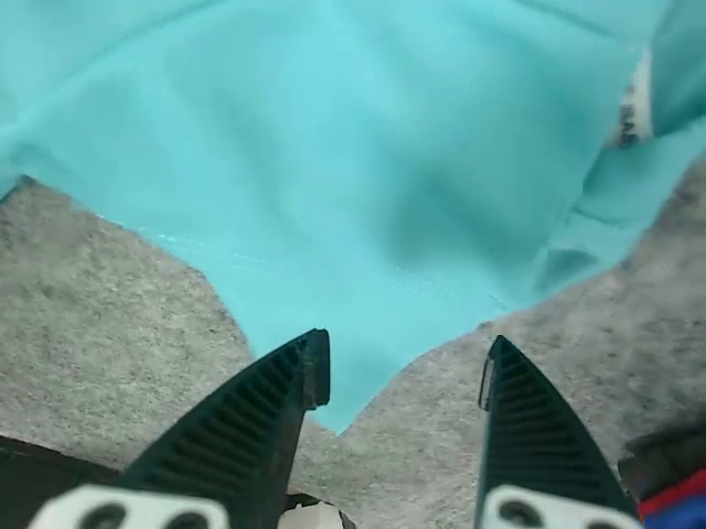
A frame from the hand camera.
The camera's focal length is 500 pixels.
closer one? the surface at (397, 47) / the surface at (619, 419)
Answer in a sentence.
That's the surface at (397, 47).
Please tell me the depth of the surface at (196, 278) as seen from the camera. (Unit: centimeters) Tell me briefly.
Somewhere near 16.5cm.
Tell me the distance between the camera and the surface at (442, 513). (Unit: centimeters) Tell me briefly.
25.6cm, roughly.
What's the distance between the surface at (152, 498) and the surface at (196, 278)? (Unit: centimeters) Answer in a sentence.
I get 10.0cm.
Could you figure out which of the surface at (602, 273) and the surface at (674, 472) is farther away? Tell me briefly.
Farther: the surface at (674, 472)
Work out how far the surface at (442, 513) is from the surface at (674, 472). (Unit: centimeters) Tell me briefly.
Close to 11.7cm.
